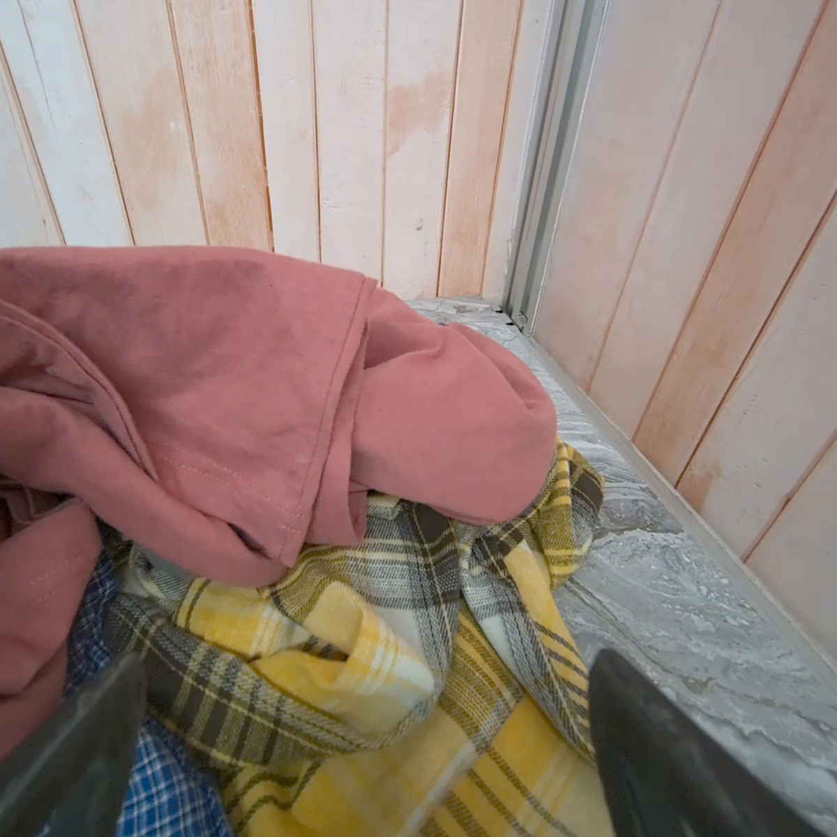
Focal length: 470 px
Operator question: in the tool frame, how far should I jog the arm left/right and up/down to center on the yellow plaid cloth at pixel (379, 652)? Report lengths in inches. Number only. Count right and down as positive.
0.2, 2.1
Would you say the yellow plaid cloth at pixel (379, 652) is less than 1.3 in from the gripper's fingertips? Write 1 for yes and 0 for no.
0
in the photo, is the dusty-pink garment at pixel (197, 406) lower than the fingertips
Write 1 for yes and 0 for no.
0
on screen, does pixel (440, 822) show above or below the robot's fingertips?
below
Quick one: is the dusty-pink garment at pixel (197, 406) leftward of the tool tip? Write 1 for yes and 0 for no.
1
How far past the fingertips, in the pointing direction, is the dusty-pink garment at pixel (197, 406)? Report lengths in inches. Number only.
3.7
